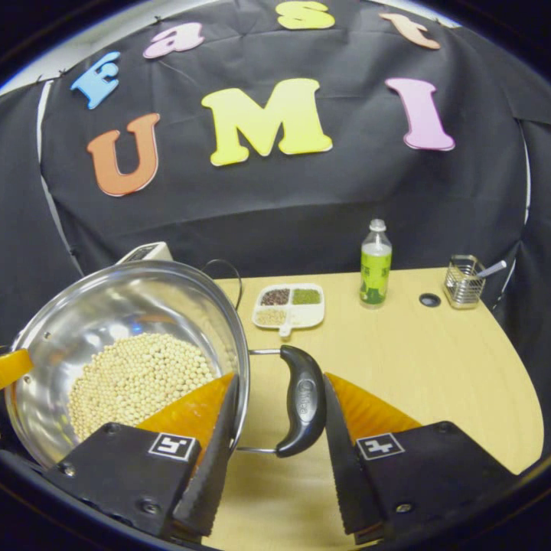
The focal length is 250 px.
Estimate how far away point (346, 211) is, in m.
0.683
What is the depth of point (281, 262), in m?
0.801
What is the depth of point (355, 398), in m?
0.107
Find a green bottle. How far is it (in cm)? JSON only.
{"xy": [377, 247], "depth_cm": 44.7}
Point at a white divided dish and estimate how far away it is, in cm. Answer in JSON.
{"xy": [289, 316], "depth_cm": 53.1}
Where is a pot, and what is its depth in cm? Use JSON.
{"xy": [139, 297], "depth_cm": 24.3}
